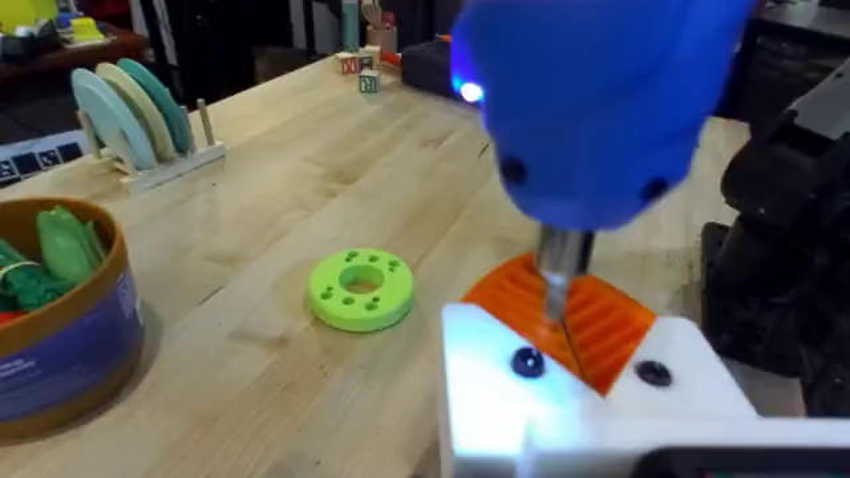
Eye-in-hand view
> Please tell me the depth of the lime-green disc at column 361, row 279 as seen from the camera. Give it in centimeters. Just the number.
42.2
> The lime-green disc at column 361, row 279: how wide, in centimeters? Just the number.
8.4
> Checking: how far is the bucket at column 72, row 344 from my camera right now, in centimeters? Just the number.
27.2
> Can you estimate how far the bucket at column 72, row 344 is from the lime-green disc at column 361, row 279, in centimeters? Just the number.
21.0
